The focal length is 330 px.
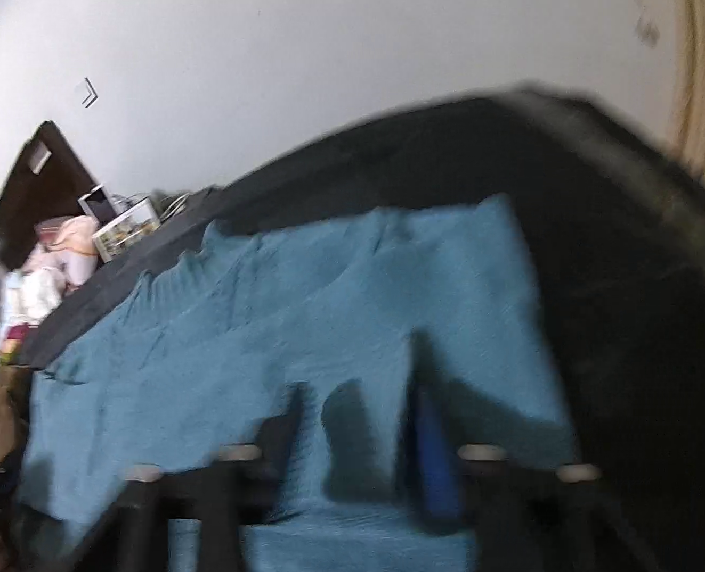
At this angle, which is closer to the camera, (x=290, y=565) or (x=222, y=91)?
(x=290, y=565)

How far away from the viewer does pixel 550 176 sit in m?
0.205

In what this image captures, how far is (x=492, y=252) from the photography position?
0.153 m

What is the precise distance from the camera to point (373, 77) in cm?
66.2

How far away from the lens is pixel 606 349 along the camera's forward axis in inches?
4.67

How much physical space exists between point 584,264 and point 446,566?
16.6 centimetres

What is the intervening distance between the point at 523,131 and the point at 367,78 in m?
0.550

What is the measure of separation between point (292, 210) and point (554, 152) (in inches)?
9.15

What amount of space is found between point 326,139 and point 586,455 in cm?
37.6

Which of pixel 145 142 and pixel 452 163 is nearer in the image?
pixel 452 163

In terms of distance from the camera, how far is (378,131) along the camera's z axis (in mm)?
326

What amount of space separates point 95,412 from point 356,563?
22.2 centimetres

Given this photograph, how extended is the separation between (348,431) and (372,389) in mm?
20

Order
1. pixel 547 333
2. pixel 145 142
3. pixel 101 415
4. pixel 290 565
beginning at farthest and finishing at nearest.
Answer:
pixel 145 142 > pixel 101 415 > pixel 547 333 > pixel 290 565

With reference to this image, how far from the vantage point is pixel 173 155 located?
0.864 m

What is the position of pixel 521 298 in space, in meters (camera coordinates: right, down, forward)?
(0.076, 0.005, 0.134)

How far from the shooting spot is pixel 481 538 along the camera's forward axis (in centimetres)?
4.7

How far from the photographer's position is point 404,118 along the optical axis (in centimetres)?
33.0

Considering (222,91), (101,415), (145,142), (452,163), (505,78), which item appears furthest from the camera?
(145,142)

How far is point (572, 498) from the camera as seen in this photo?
51 mm

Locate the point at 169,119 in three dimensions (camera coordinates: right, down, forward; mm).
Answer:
(-538, -499, 771)

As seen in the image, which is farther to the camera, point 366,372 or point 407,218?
point 407,218

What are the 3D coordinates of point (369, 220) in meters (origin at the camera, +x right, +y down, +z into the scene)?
(0.011, -0.044, 0.215)
